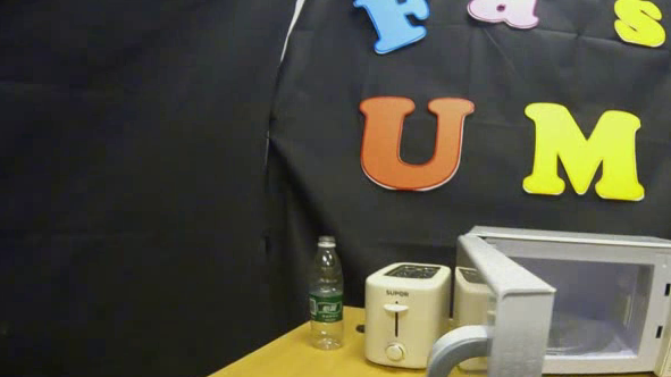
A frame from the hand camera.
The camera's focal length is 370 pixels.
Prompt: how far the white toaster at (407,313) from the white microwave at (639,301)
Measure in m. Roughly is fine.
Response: They're about 0.36 metres apart.

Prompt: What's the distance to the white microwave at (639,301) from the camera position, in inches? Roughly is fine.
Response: That's 15 inches.

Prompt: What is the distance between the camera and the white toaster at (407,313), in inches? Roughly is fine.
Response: 19 inches or so.

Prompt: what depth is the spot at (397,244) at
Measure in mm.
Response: 903 millimetres.

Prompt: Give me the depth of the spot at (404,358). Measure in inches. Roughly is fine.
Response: The depth is 19 inches.

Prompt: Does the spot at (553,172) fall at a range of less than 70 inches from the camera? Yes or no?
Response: yes

